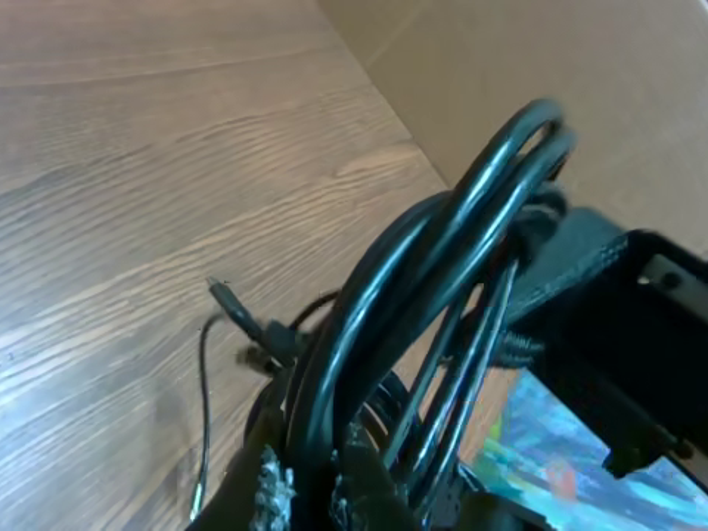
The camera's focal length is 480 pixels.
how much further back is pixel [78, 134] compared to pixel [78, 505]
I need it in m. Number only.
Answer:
0.125
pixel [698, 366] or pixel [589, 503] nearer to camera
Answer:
pixel [698, 366]
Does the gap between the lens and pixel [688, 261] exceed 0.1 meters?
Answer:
yes
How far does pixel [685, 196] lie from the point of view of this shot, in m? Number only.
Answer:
0.719
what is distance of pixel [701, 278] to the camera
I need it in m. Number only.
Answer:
0.170
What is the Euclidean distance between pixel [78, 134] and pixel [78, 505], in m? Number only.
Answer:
0.347
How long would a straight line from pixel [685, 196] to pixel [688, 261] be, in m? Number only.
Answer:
0.660
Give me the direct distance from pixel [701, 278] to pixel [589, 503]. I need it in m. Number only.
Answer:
1.070
